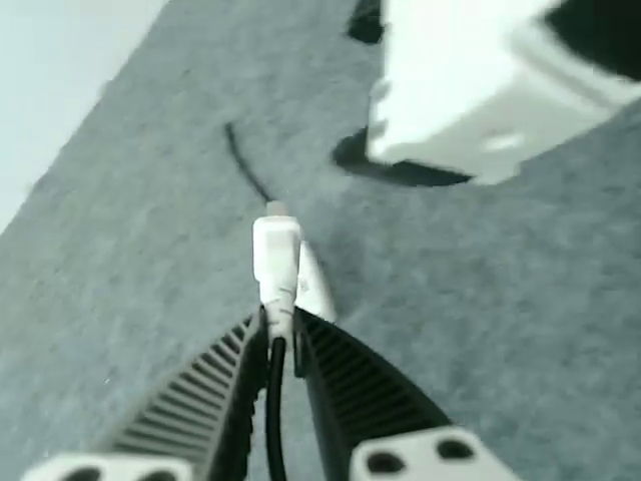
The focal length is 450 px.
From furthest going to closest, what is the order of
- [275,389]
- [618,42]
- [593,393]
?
[593,393] > [275,389] > [618,42]

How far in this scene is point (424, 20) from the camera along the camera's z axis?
0.324 feet

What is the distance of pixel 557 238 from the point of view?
0.214 m

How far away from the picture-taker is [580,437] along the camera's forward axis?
0.620ft

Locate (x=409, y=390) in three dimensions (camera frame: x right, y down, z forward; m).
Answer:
(0.019, 0.030, 0.090)

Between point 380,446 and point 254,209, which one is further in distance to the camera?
point 254,209

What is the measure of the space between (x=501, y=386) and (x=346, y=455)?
153 millimetres

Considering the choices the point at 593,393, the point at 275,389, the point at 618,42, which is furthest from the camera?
the point at 593,393

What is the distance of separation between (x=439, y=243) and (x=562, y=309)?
61 millimetres

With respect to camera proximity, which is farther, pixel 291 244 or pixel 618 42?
pixel 291 244

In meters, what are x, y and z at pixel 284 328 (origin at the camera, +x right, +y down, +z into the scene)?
(-0.007, 0.024, 0.120)

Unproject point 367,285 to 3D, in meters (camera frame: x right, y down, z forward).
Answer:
(0.029, 0.025, 0.233)

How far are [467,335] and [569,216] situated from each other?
0.242ft

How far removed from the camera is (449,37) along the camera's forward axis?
0.292ft

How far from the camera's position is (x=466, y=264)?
222 millimetres

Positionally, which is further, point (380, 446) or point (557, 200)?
point (557, 200)

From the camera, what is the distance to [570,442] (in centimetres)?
18.9

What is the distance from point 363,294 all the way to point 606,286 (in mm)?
109

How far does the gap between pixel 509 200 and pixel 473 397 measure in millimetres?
95

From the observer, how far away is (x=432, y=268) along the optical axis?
226 millimetres

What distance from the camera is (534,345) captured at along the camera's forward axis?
0.669 feet

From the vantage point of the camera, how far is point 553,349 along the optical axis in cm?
20.1

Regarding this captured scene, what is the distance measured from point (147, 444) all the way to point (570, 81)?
0.301ft
